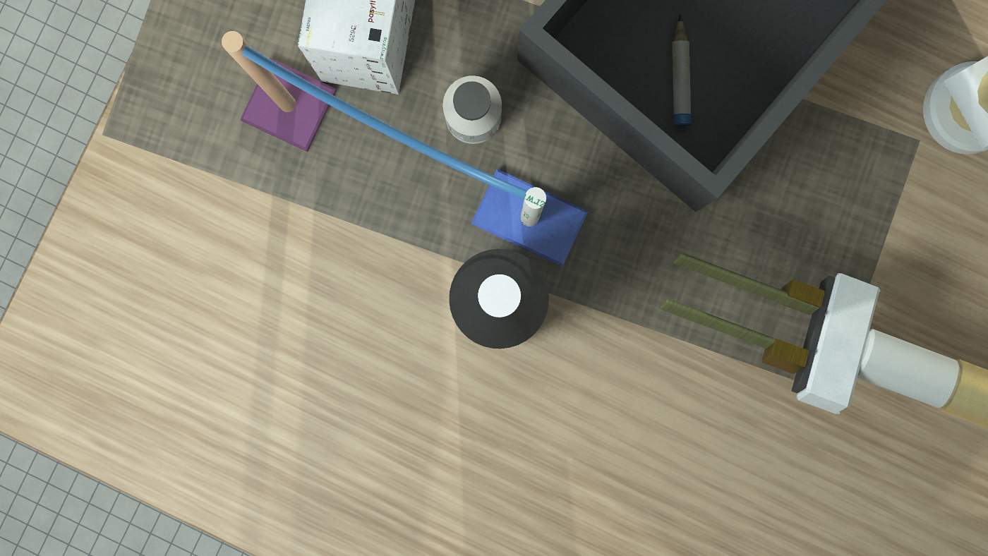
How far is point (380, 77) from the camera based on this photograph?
1.63 metres

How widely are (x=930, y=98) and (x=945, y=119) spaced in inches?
0.86

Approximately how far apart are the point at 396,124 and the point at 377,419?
0.25 meters

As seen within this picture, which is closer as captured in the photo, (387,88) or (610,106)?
(610,106)

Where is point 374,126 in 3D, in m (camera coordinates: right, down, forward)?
(-0.087, -0.110, 1.479)

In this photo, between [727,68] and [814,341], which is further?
[727,68]

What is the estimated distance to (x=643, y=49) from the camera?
1.73 metres

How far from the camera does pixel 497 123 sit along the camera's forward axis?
5.493ft

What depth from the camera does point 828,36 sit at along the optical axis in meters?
1.69

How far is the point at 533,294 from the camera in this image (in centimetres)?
151.1

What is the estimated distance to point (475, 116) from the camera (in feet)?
5.29

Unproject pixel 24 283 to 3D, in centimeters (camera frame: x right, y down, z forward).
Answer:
(-40.0, 0.5, 172.6)

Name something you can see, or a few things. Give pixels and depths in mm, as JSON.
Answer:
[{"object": "marker", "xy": [681, 76], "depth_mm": 1713}]

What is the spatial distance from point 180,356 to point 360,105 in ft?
0.86

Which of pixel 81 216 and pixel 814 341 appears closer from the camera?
pixel 814 341

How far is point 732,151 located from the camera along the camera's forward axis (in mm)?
1629

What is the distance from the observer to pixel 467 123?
1.63 m

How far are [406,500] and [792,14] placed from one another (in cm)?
52.9
